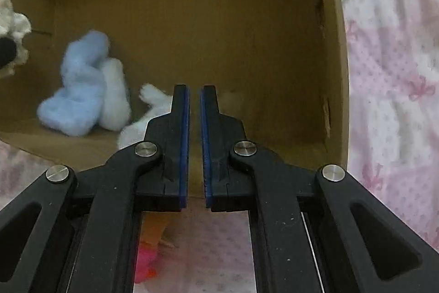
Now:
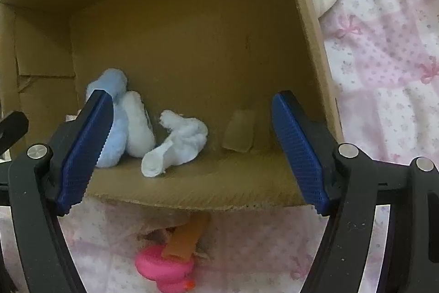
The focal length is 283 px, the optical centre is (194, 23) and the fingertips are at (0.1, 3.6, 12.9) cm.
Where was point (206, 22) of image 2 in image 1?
[206, 0]
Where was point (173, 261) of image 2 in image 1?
[142, 247]
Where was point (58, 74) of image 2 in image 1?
[36, 28]
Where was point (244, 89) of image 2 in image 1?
[235, 74]
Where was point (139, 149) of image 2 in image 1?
[112, 120]
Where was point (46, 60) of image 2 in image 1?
[25, 11]
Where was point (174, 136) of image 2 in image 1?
[154, 113]
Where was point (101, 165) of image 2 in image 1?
[68, 132]
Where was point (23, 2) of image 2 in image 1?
out of view
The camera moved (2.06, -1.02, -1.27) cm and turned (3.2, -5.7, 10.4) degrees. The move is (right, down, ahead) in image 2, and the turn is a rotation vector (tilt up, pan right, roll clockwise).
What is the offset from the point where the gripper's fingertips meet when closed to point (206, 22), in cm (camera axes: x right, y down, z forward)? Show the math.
Same point in image 1: (206, 0)
Lens distortion: small
With the camera's turn undone = (206, 0) rotated by (-3.2, 5.7, -10.4) degrees = (231, 11)
Shift in x = 231 - 206 = 25 px
Pixels from centre = 231 - 194 = 37 px
Depth = (focal length · move right - pixels from centre · move ahead) / shift = (283 · 2.06 - 37 · (-1.27)) / 25 = (582.98 - (-46.99)) / 25 = 629.97 / 25 = 25.2 cm
Right of the camera = (x - centre x) · depth / focal length = (206 - 194) · 25.2 / 283 = 1.1 cm
Down from the camera = (y - centre y) · depth / focal length = (22 - 23) · 25.2 / 283 = -0.1 cm
Offset = (right, down, depth) - fingertips = (1.1, -0.1, 25.2) - (0.1, 3.6, 12.9) = (1.0, -3.7, 12.3) cm
Would closing now pinch that exact spot? no
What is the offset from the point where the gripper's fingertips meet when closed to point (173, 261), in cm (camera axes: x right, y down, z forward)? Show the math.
Same point in image 1: (142, 247)
Lens distortion: significant, but it mostly cancels in the depth
With the camera's turn undone = (142, 247) rotated by (-3.2, 5.7, -10.4) degrees = (213, 276)
Shift in x = 213 - 173 = 40 px
Pixels from centre = 213 - 194 = 19 px
Depth = (focal length · move right - pixels from centre · move ahead) / shift = (283 · 2.06 - 19 · (-1.27)) / 40 = (582.98 - (-24.13)) / 40 = 607.11 / 40 = 15.2 cm
Right of the camera ≈ -1.5 cm
Down from the camera ≈ 17.4 cm
Offset = (right, down, depth) - fingertips = (-1.5, 17.4, 15.2) - (0.1, 3.6, 12.9) = (-1.6, 13.8, 2.3) cm
Would closing now pinch that exact spot? no
